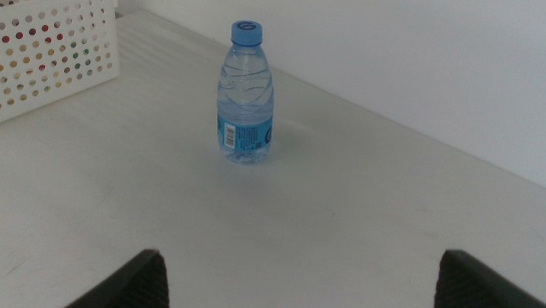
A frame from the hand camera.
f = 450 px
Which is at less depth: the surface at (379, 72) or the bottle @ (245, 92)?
The bottle @ (245, 92)
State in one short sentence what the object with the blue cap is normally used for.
It is normally used for holding drinking water.
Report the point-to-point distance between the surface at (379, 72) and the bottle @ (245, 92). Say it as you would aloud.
Twenty-three centimetres
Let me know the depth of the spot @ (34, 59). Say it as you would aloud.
Fifty-six centimetres
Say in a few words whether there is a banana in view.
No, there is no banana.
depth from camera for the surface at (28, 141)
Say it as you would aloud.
Fifty-five centimetres
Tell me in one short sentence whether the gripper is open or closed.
The gripper is open.
